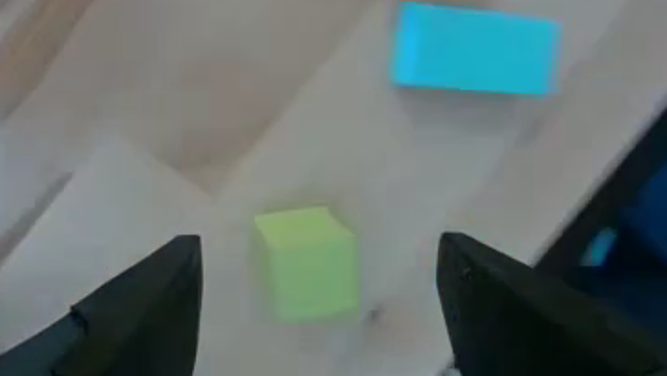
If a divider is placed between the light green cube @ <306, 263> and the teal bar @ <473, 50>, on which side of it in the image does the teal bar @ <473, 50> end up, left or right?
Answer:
right
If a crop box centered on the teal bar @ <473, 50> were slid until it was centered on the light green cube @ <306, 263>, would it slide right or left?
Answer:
left
